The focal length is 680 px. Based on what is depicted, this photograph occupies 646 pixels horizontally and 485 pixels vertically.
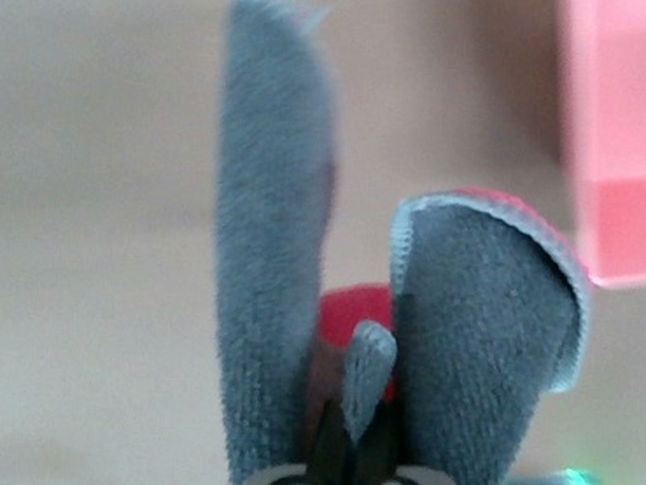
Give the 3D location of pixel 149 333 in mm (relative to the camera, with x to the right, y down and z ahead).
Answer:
(-142, 75, 592)

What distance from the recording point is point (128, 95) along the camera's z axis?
462 mm

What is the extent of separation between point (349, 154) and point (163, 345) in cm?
24.7

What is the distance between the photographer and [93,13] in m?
0.431

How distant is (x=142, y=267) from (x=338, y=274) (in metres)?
0.152

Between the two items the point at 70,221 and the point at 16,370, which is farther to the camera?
the point at 16,370

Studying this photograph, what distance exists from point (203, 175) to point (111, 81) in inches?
3.45

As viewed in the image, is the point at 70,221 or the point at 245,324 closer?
the point at 245,324

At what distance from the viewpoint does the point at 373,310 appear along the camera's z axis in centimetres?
18.8

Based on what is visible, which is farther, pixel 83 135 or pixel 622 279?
pixel 83 135

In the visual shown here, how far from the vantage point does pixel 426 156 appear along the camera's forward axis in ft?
1.524

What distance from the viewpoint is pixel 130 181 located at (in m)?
0.502

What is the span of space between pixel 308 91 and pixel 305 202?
3.7 cm

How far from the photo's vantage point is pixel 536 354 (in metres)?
0.154

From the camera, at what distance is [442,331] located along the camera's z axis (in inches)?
6.08

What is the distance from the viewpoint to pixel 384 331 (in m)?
0.153

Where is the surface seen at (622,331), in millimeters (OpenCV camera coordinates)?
(248, 75, 542)

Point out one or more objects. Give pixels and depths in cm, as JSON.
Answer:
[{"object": "cloth", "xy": [279, 260], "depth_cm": 17.5}]
